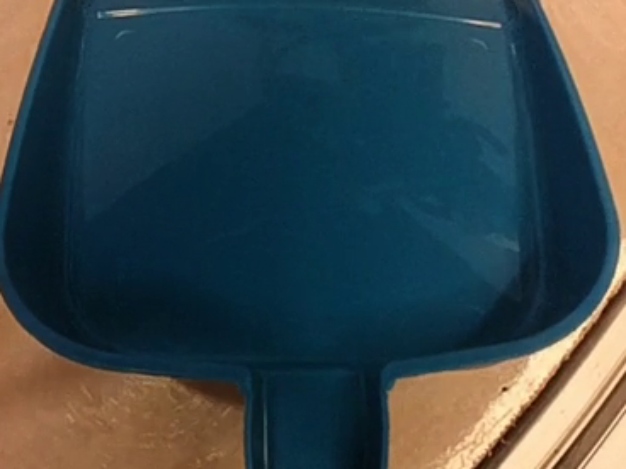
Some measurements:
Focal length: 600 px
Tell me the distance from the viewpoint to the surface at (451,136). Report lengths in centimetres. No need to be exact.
I'd say 14 cm.
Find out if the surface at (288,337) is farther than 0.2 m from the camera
No.
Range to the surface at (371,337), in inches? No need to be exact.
That's 5 in.
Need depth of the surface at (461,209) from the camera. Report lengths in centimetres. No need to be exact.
It's roughly 13 cm from the lens.
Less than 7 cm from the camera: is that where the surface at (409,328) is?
No.
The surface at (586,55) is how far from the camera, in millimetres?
The surface at (586,55) sits about 166 mm away.
